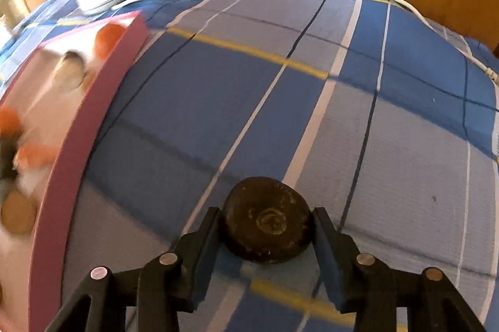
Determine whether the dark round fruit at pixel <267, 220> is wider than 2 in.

No.

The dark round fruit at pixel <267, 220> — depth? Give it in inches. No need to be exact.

4 in.

